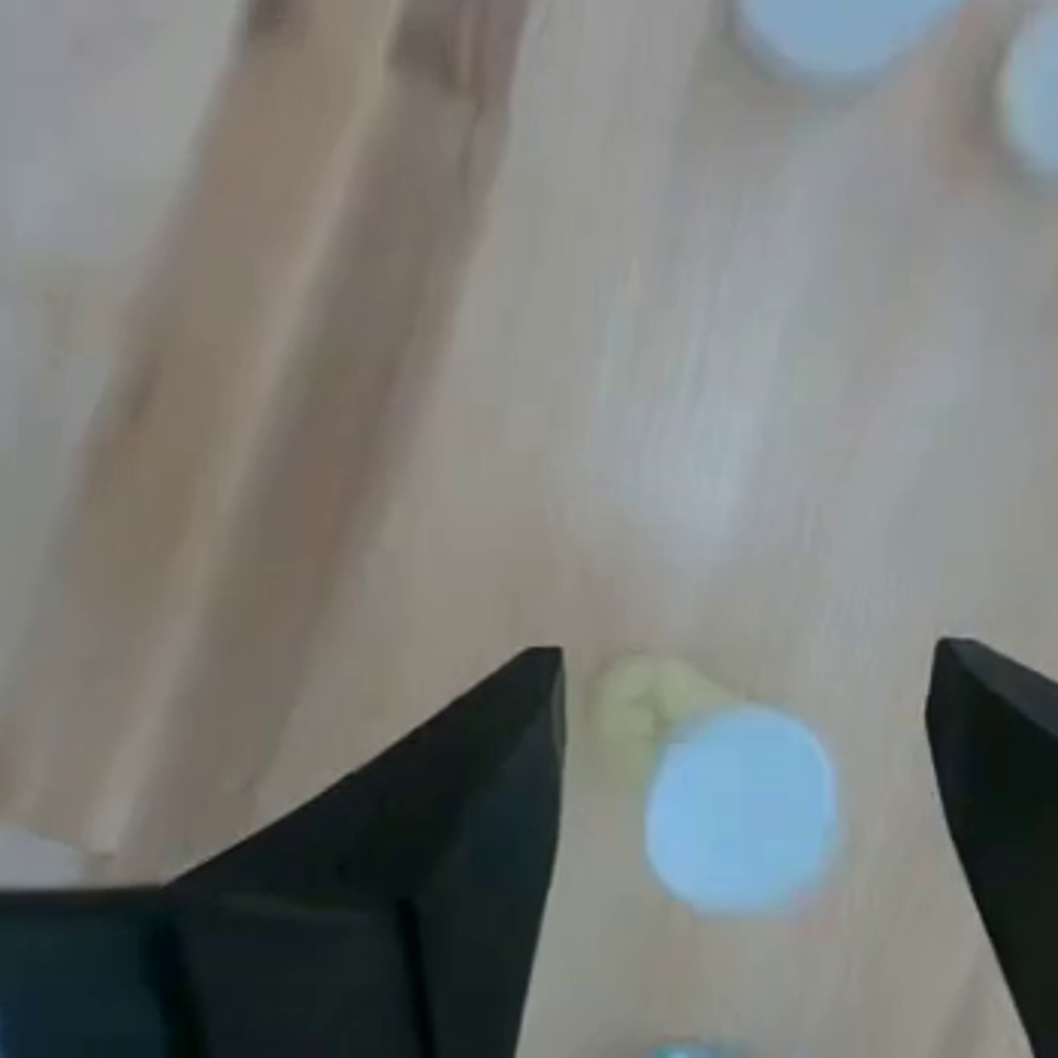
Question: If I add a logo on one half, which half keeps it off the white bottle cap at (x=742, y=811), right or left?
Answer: left

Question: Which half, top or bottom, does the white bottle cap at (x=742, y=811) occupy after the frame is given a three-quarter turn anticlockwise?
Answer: bottom

